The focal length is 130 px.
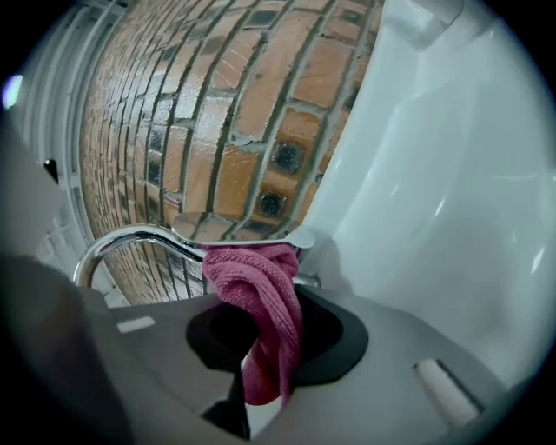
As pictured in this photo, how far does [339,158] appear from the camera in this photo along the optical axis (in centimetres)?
12.8

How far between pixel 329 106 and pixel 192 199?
0.23 m

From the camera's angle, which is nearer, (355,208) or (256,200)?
(355,208)

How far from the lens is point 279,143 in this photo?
143 mm

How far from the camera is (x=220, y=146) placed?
0.16m

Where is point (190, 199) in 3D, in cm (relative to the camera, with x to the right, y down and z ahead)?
(-14.7, -3.5, 19.4)

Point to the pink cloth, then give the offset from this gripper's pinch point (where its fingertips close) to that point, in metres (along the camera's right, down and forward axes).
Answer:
(260, 292), offset (-0.005, -0.008, -0.030)

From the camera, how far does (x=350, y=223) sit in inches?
4.70

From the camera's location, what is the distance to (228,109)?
135 mm

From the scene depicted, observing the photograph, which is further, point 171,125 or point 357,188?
point 171,125

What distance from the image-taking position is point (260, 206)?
17.7 centimetres

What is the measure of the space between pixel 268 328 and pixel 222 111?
235 mm

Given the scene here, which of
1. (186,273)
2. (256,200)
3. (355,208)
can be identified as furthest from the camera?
(186,273)

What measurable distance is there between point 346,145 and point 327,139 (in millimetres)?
22

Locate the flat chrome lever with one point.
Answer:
(234, 227)

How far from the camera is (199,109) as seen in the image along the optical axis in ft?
0.45

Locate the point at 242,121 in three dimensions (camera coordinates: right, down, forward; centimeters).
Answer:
(-4.5, -12.4, 13.9)

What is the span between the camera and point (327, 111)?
119mm

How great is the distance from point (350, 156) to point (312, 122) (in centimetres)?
5.8
